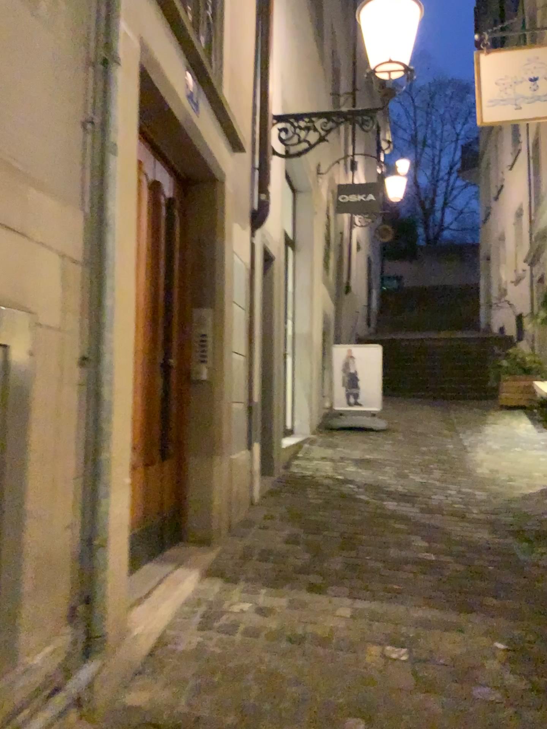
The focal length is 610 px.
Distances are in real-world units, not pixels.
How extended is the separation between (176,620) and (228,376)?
5.12 feet

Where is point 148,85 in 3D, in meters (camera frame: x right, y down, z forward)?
(-0.53, -1.16, 2.59)

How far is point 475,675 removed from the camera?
220 centimetres

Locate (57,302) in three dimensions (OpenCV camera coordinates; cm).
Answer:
(-59, -15, 166)

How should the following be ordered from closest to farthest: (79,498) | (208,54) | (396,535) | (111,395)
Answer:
(79,498), (111,395), (208,54), (396,535)

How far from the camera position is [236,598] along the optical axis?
2.75m

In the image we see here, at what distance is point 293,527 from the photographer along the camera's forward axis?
382 centimetres

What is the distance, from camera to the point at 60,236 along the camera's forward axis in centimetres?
168

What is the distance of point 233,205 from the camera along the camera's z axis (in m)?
3.83

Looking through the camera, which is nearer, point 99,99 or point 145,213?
point 99,99

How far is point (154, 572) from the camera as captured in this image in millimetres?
2781

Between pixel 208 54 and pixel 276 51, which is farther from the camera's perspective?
pixel 276 51

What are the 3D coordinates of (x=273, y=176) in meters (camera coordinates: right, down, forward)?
(0.01, -1.41, 4.75)

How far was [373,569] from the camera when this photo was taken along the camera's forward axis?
3.15 metres

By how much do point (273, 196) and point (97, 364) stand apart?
3278 millimetres

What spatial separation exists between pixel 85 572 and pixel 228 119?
2.83 m

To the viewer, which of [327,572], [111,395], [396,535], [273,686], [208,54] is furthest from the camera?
[396,535]

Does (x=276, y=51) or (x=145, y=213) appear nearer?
(x=145, y=213)

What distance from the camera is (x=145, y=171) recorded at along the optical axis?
9.44 ft

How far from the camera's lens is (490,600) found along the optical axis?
9.23 ft

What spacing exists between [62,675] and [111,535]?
0.41 m

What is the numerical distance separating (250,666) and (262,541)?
1327 millimetres

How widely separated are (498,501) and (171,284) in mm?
2917
